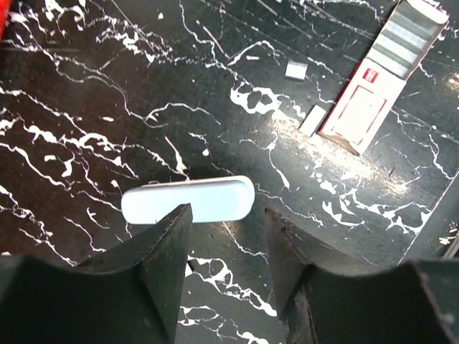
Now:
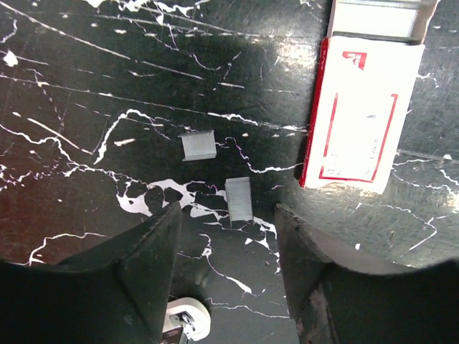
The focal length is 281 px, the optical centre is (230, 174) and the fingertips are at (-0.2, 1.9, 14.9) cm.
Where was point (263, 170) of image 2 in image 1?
[326, 101]
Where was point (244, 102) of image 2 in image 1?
[329, 58]
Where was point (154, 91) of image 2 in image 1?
[283, 35]
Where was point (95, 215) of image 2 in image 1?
[210, 97]
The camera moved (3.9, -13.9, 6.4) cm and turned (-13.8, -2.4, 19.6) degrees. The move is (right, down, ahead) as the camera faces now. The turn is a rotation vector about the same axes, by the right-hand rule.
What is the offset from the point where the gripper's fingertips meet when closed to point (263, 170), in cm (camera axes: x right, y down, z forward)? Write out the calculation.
Match in image 1: (326, 101)
Lens distortion: small
Without the rotation = (326, 101) rotated by (13.8, 2.4, -19.6) degrees = (304, -14)
Parallax in y = -14 - 170 = -184 px
Pixels from centre = -14 - 174 = -188 px
Depth = (focal length * move down - pixels from centre * move ahead) / parallax = (281 * (-13.9) - (-188) * 6.4) / (-184) = (-3905.9 - (-1203.2)) / (-184) = -2702.7 / (-184) = 14.7 cm
Right of the camera = (x - centre x) * depth / focal length = (263 - 230) * 14.7 / 281 = 1.7 cm
Down from the camera = (y - centre y) * depth / focal length = (170 - 174) * 14.7 / 281 = -0.2 cm
Offset = (right, down, depth) - fingertips = (1.7, -0.2, 14.7) - (-0.2, 1.9, 14.9) = (1.9, -2.1, -0.2) cm
Between the fingers? maybe
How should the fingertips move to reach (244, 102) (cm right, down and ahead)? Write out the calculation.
Match in image 1: (329, 58)
Lens distortion: small
Without the rotation = (329, 58) rotated by (13.8, 2.4, -19.6) degrees = (294, -69)
Parallax in y = -69 - 102 = -171 px
Pixels from centre = -69 - 174 = -243 px
Depth = (focal length * move down - pixels from centre * move ahead) / parallax = (281 * (-13.9) - (-243) * 6.4) / (-171) = (-3905.9 - (-1555.2)) / (-171) = -2350.7 / (-171) = 13.7 cm
Right of the camera = (x - centre x) * depth / focal length = (244 - 230) * 13.7 / 281 = 0.7 cm
Down from the camera = (y - centre y) * depth / focal length = (102 - 174) * 13.7 / 281 = -3.5 cm
Offset = (right, down, depth) - fingertips = (0.7, -3.5, 13.7) - (-0.2, 1.9, 14.9) = (0.9, -5.4, -1.2) cm
Between the fingers? no
